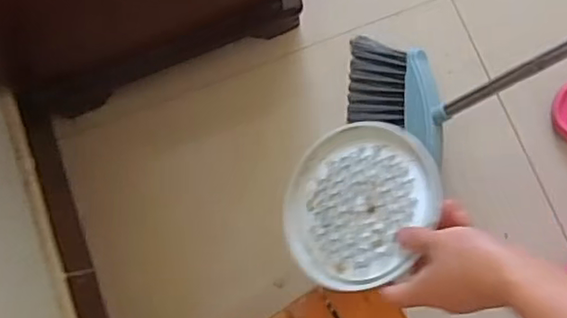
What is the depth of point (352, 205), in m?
0.527
